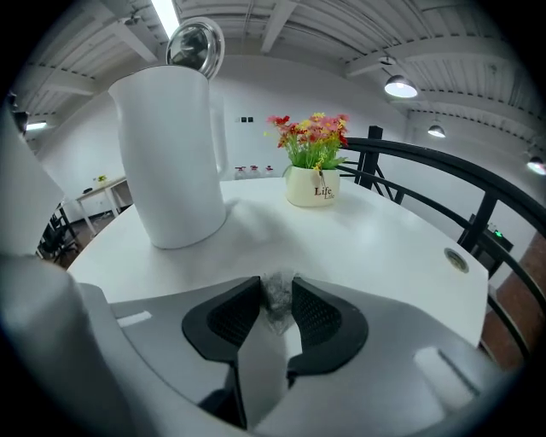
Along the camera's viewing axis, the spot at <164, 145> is 0.10 m out.
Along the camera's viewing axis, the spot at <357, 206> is 0.28 m out.
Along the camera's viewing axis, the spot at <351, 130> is 2.51 m out.
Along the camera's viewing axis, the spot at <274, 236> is 0.19 m out.
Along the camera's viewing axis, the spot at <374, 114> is 2.40 m out.
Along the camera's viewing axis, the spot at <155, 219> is 0.13 m out.
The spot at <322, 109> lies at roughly 2.16 m from the camera.
